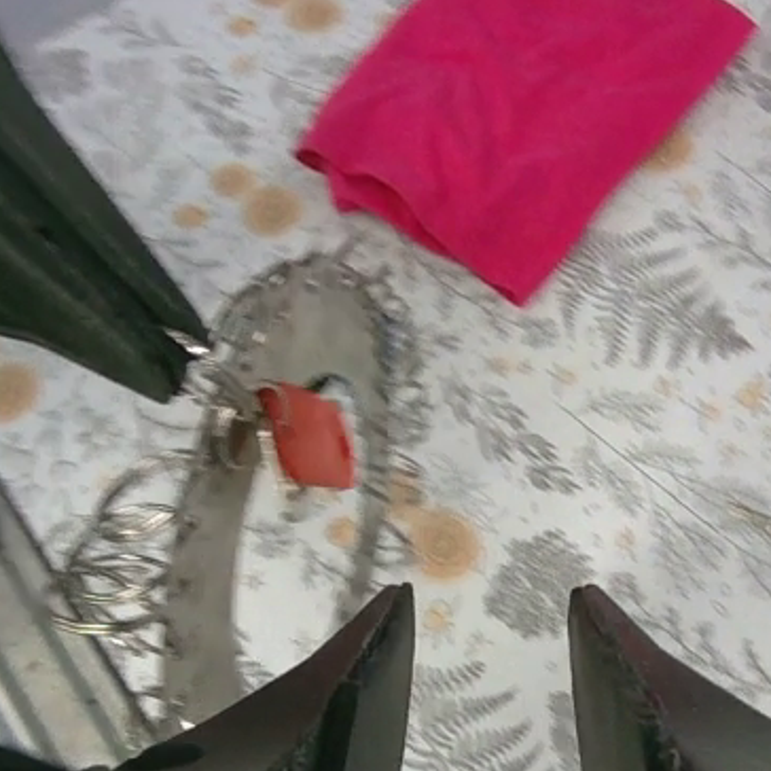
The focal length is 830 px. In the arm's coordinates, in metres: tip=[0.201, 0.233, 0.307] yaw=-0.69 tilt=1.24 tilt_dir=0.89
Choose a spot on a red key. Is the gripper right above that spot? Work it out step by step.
Red key: at (312, 443)
Spot straight below the gripper: (517, 742)
Offset right in the picture: about -0.035 m
Offset up in the picture: about 0.030 m
Picture right, in the arm's axes = (cos(yaw), sin(yaw)) = (cos(-0.69), sin(-0.69)) = (0.771, -0.637)
Picture up, in the arm's axes = (-sin(yaw), cos(yaw)) = (0.637, 0.771)
Move = offset right * picture right + offset up * picture up = -0.035 * (0.771, -0.637) + 0.030 * (0.637, 0.771) = (-0.008, 0.045) m
Goal = tip + move = (0.201, 0.233) + (-0.008, 0.045) = (0.193, 0.278) m
Length of the move = sqrt((-0.008)^2 + 0.045^2) = 0.046 m
Lined up (within 0.02 m)? 0.046 >= 0.02, so no
